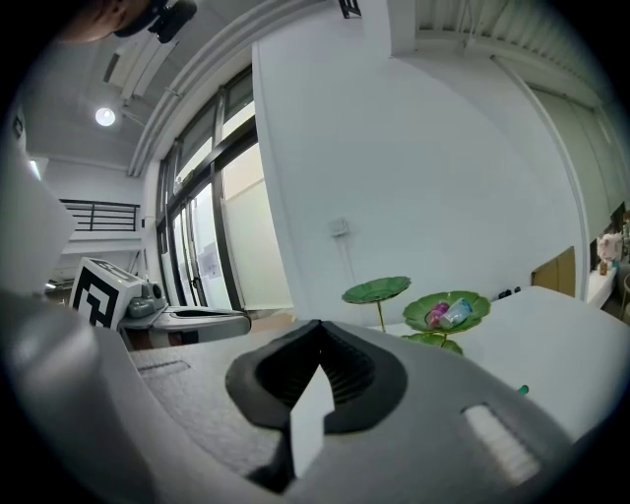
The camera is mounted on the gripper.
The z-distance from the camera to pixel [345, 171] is 28.9 in.
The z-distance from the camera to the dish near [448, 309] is 9.7 in.
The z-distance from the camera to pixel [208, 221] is 63.0 in.
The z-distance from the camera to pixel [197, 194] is 68.0 in.
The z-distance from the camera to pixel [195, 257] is 68.1 in.
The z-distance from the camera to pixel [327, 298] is 31.3 in.
